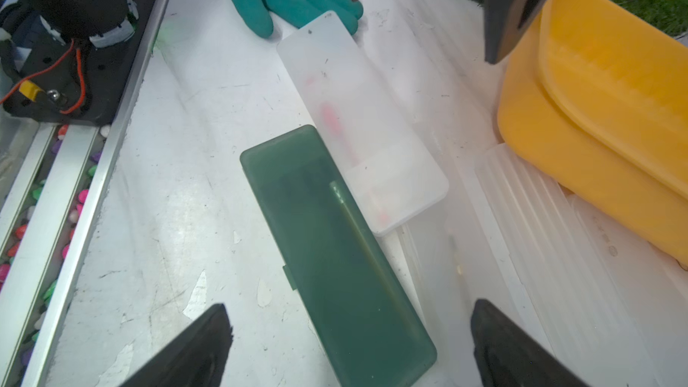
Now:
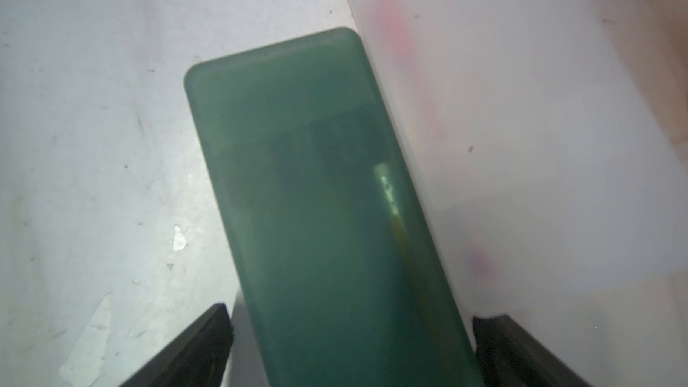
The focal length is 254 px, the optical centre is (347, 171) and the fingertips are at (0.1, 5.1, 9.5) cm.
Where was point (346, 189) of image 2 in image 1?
[316, 197]
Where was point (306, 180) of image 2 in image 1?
[297, 196]
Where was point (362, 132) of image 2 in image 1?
[319, 169]
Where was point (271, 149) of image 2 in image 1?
[279, 184]
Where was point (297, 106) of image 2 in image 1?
[289, 162]
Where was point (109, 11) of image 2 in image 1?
[187, 130]
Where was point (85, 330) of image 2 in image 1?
[194, 289]
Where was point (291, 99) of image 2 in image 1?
[285, 160]
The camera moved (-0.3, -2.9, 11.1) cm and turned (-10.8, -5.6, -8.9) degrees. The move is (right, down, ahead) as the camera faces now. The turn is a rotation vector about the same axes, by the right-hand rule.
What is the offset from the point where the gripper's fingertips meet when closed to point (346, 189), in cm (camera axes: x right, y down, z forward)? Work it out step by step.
Match in image 1: (316, 197)
Lens distortion: small, but non-square pixels can throw off triangulation
Depth ≈ 10.9 cm
Right of the camera = (x − centre x) × depth / focal length = (346 − 347) × 10.9 / 254 = 0.0 cm
Down from the camera = (y − centre y) × depth / focal length = (189 − 171) × 10.9 / 254 = 0.8 cm
From the fingertips = (right, down, depth) − fingertips = (0.0, 0.8, 10.9) − (0.1, 5.1, 9.5) = (-0.1, -4.3, 1.4) cm
Between the fingers? no
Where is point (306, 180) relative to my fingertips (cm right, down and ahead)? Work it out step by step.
Match in image 1: (297, 196)
Lens distortion: small
Without the rotation = (297, 196) rotated by (10.8, 5.6, 8.9) degrees = (323, 142)
Shift in y = 142 − 180 = -38 px
Pixels from centre = 142 − 171 = -29 px
Depth = (focal length × move down − pixels from centre × move ahead) / shift = (254 × (-2.9) − (-29) × 11.1) / (-38) = (-736.6 − (-321.9)) / (-38) = -414.7 / (-38) = 10.9 cm
Right of the camera = (x − centre x) × depth / focal length = (306 − 347) × 10.9 / 254 = -1.8 cm
Down from the camera = (y − centre y) × depth / focal length = (180 − 171) × 10.9 / 254 = 0.4 cm
From the fingertips = (right, down, depth) − fingertips = (-1.8, 0.4, 10.9) − (0.1, 5.1, 9.5) = (-1.9, -4.7, 1.4) cm
Between the fingers? no
